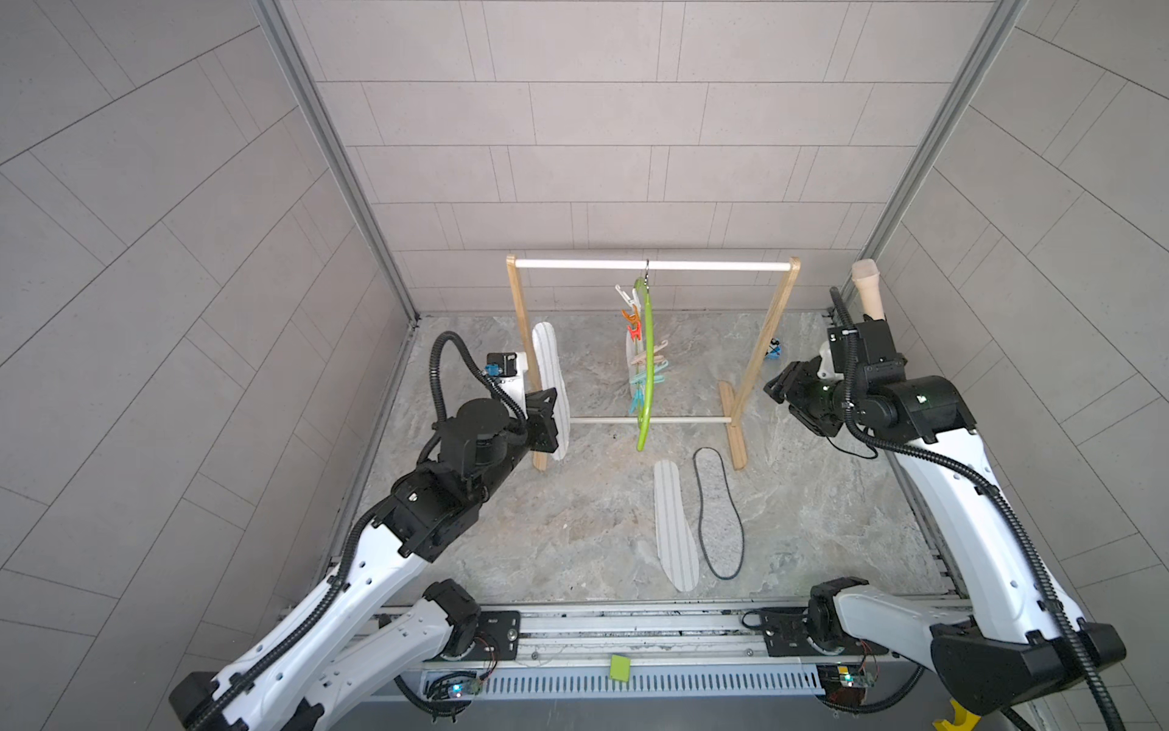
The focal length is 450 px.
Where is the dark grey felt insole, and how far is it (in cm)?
(722, 528), 85.3 cm
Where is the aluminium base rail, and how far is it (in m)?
(665, 638), 0.745 m
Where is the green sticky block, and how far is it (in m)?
(619, 667), 0.696 m
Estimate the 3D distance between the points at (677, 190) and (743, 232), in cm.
20.1
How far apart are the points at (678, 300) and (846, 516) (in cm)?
64.7
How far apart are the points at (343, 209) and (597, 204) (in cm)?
55.1
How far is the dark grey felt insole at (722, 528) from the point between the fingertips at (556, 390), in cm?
44.0
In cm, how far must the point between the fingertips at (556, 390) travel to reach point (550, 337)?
8.4
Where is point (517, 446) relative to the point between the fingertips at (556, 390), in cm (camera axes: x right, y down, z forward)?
-3.4, 5.8, -12.0
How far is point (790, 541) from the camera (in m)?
0.844
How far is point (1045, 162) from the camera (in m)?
0.680
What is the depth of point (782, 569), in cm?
81.3
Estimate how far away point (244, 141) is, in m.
0.712
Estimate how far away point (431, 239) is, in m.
1.074
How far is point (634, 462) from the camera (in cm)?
94.7
